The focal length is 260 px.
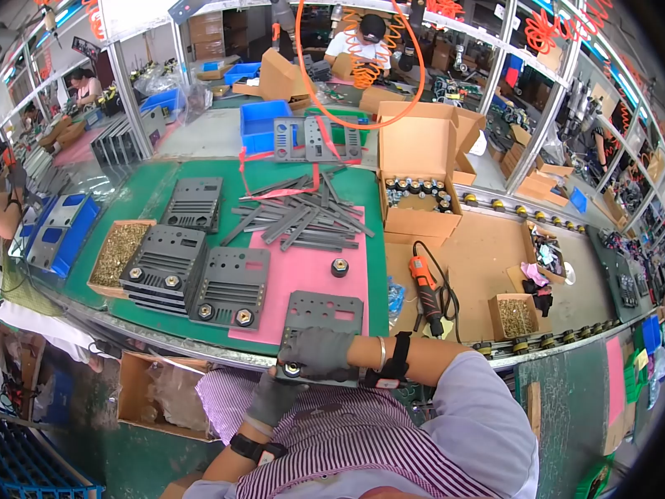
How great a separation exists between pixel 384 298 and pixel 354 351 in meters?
0.21

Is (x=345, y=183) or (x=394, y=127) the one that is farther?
(x=345, y=183)

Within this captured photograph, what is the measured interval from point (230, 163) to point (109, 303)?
59.9cm

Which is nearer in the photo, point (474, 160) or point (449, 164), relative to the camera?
point (449, 164)

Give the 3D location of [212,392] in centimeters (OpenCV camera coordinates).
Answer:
(-27.9, 34.6, 49.3)

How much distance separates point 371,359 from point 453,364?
124 millimetres

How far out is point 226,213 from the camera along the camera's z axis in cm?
64.4

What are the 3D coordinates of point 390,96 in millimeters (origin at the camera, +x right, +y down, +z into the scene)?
(282, -697, 1005)

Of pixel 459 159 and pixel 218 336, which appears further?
pixel 459 159

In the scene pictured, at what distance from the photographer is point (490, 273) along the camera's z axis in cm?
72.6

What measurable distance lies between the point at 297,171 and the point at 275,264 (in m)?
0.34

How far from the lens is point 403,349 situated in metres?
0.38

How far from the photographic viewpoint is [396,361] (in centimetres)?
37.4

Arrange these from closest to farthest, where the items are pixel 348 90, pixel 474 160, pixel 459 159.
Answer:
1. pixel 459 159
2. pixel 474 160
3. pixel 348 90

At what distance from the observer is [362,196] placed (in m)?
0.74

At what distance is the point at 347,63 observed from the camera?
128.9 cm

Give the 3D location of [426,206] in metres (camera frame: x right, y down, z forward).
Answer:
(0.271, -0.122, 0.693)

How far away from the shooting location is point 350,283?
56.0cm

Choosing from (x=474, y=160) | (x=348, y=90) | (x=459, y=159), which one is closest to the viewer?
(x=459, y=159)

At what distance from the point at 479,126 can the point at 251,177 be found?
80.1 cm

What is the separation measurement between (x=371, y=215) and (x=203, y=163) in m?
0.61

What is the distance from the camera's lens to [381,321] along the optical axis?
52.0cm

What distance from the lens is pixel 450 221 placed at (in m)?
0.66
